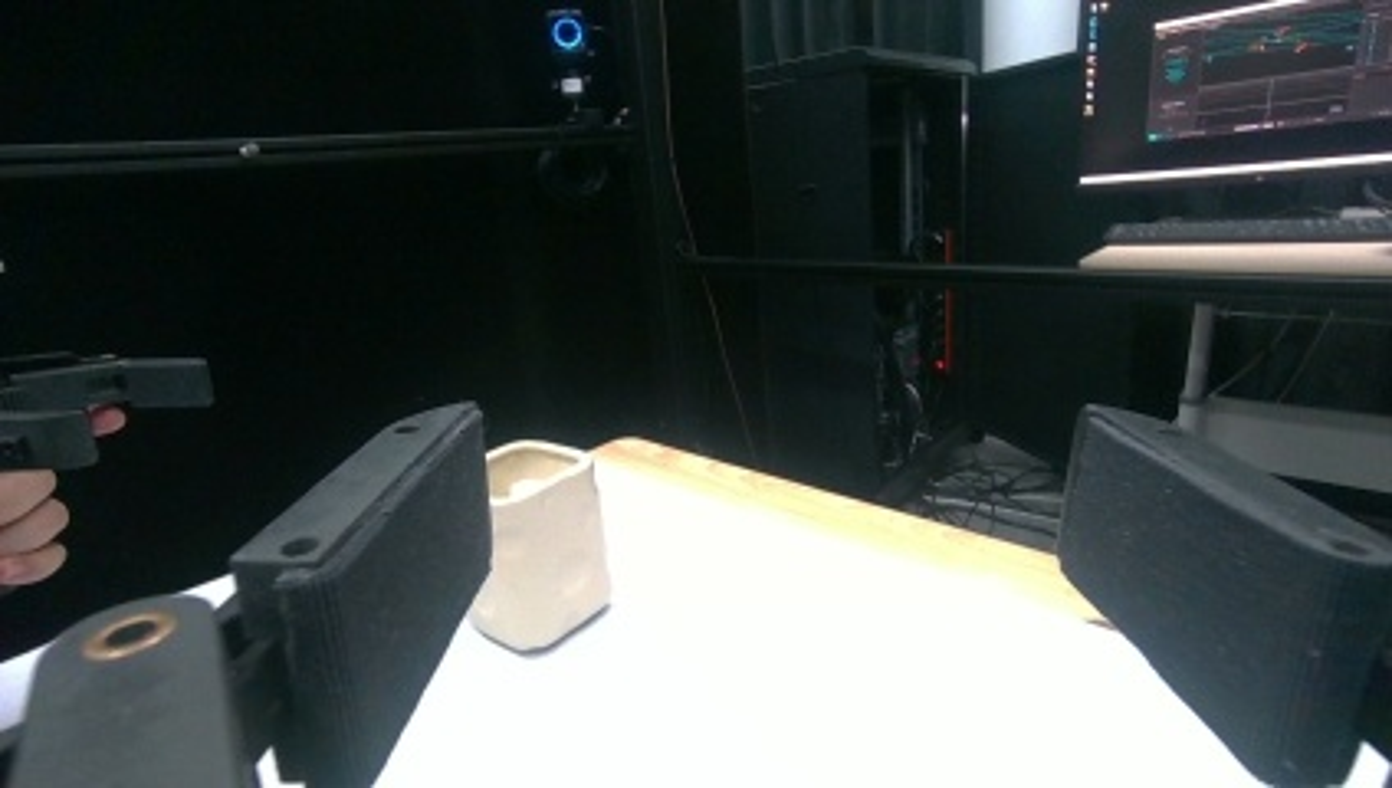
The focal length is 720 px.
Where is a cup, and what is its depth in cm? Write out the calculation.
Pixel: (546, 546)
Edges: (535, 650), (557, 444)
Size in pixels = √((557 − 535)² + (650 − 444)²) = 207 px
Actual size ≈ 13.1 cm
Depth = focal length × actual size ÷ size in pixels = 720 × 13.1 ÷ 207 = 45.6 cm
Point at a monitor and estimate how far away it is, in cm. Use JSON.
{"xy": [1242, 83], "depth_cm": 132.0}
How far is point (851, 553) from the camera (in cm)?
52.5
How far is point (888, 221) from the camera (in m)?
2.187
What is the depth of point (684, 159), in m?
1.603
